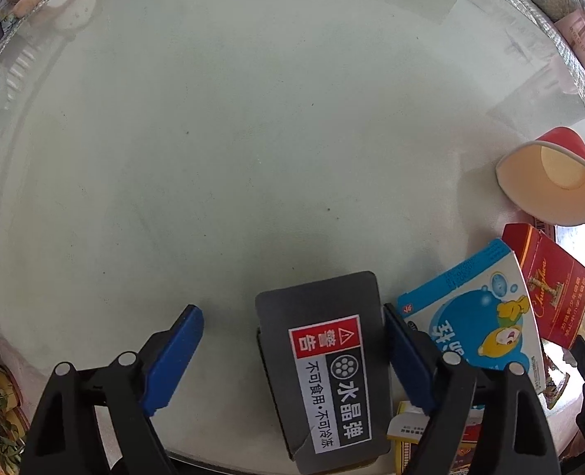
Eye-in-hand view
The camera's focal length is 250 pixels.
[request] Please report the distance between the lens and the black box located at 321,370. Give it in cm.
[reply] Somewhere near 8.9 centimeters.
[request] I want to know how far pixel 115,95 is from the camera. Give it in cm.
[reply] Estimated at 11.7 centimeters.
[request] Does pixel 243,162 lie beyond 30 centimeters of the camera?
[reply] No.
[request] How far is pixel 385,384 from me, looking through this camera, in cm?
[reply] Depth: 8.9 centimeters.
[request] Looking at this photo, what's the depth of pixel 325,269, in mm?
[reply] Estimated at 113 millimeters.
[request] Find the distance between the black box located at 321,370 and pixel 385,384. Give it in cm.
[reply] Approximately 3.0 centimeters.
